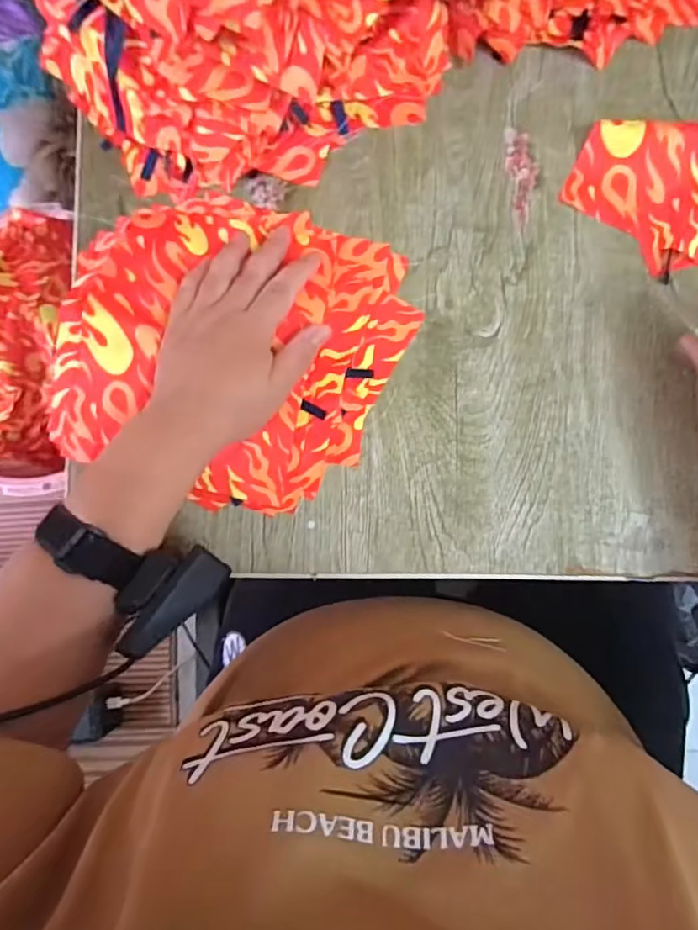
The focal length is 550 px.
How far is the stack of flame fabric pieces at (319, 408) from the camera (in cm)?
37.2
